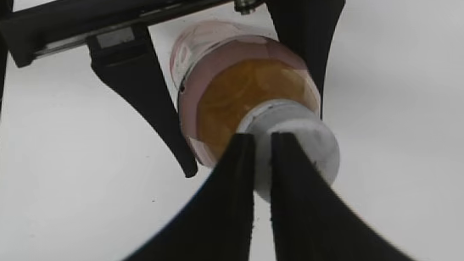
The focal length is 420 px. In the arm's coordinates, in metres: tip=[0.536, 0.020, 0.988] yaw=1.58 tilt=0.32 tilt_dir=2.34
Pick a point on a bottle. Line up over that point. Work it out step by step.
Bottle: at (242, 90)
Where the gripper would land: (196, 57)
Gap right in the picture ≈ -0.001 m
Gap up in the picture ≈ 0.016 m (as if seen from straight overhead; perspective puts the point's pixel below the landing spot)
Picture right, in the arm's axes = (cos(yaw), sin(yaw)) = (cos(1.58), sin(1.58)) = (-0.009, 1.000)
Picture up, in the arm's axes = (-sin(yaw), cos(yaw)) = (-1.000, -0.009)
Move = gap right × picture right + gap up × picture up = -0.001 × (-0.009, 1.000) + 0.016 × (-1.000, -0.009) = (-0.016, -0.001) m
New position = tip + move = (0.536, 0.020) + (-0.016, -0.001) = (0.520, 0.019) m
Distance to move = √((-0.016)² + (-0.001)²) = 0.016 m
Lined up to begin with (within 0.02 m)? 0.016 < 0.02, so yes
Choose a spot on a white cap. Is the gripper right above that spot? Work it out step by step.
White cap: at (316, 141)
Where the gripper would land: (196, 57)
Gap right in the picture ≈ 0.013 m
Gap up in the picture ≈ 0.009 m (as if seen from straight overhead; perspective puts the point's pixel below the landing spot)
Picture right, in the arm's axes = (cos(yaw), sin(yaw)) = (cos(1.58), sin(1.58)) = (-0.009, 1.000)
Picture up, in the arm's axes = (-sin(yaw), cos(yaw)) = (-1.000, -0.009)
Move = gap right × picture right + gap up × picture up = 0.013 × (-0.009, 1.000) + 0.009 × (-1.000, -0.009) = (-0.009, 0.013) m
New position = tip + move = (0.536, 0.020) + (-0.009, 0.013) = (0.527, 0.033) m
Distance to move = √((-0.009)² + 0.013²) = 0.016 m
Lined up (within 0.02 m)? 0.016 < 0.02, so yes
